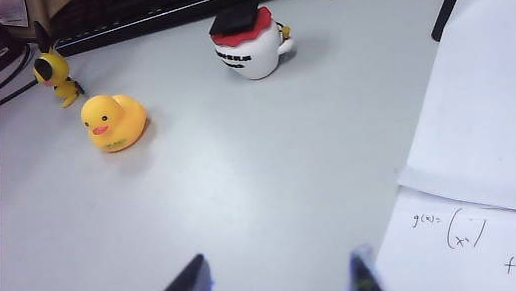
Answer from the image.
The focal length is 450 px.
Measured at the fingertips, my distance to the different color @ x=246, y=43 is twenty-six centimetres.
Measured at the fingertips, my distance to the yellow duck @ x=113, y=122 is twenty-nine centimetres.
